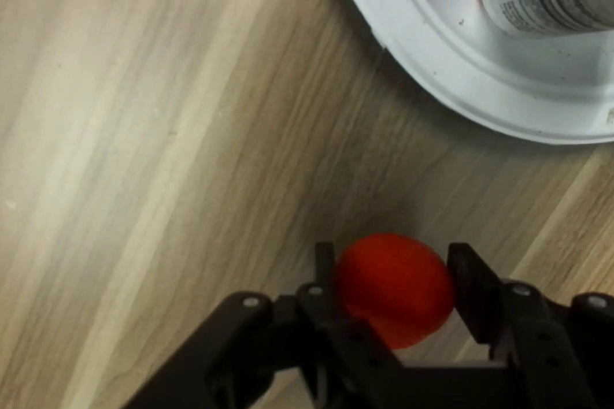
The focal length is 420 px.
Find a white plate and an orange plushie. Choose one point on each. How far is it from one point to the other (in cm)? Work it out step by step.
White plate: at (582, 88), depth ≈ 16.3 cm
Orange plushie: at (392, 278), depth ≈ 14.8 cm
Offset in the image plane ≈ 10.3 cm
Depth offset = 16.3 - 14.8 = 1.5 cm
Distance = √(offset in the image plane² + depth offset²) = √(10.3² + 1.5²) = 10.4 cm
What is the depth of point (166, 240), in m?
0.176
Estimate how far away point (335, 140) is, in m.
0.170
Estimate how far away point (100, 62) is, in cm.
15.2
